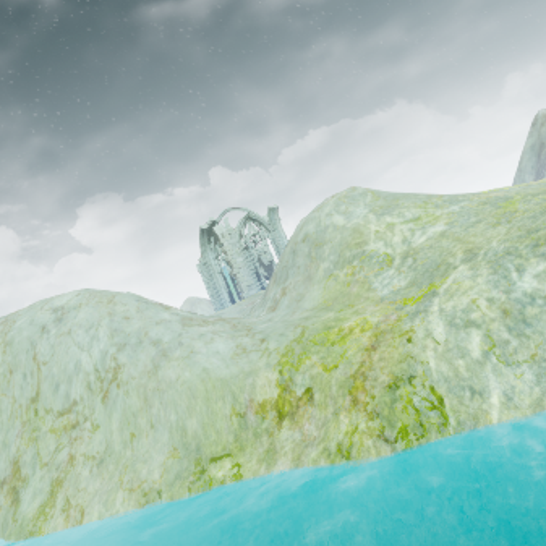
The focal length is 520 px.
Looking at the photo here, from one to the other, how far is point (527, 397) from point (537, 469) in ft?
4.86

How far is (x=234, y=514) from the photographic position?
13.3 meters

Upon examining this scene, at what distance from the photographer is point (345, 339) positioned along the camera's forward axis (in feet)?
50.3

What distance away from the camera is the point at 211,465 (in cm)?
1484

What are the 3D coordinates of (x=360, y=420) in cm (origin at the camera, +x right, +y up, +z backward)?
(193, -352, -1297)

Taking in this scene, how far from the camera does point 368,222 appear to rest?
67.3 ft

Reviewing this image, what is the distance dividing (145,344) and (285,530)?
8.75 m

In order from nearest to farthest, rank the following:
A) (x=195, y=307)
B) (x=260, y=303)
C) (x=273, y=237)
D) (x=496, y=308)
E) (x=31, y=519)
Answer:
(x=496, y=308) → (x=31, y=519) → (x=260, y=303) → (x=273, y=237) → (x=195, y=307)

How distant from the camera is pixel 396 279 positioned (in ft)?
56.7

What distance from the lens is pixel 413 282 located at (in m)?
16.6

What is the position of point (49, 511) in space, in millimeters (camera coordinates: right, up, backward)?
(-7326, -7795, -16057)

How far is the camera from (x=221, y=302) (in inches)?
2058

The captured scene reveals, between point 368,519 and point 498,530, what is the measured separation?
7.75ft

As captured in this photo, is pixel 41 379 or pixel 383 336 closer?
pixel 383 336

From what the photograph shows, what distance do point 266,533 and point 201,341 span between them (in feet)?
23.6

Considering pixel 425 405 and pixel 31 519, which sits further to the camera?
pixel 31 519

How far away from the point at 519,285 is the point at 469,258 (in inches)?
91.0

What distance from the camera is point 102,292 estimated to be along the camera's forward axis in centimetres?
2238

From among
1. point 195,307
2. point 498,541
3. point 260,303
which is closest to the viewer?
point 498,541

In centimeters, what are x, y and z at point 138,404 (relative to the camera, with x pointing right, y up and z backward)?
(-458, -442, -1690)

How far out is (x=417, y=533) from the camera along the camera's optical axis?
1096 centimetres

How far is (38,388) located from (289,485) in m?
11.6

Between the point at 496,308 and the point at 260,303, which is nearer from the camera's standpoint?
the point at 496,308
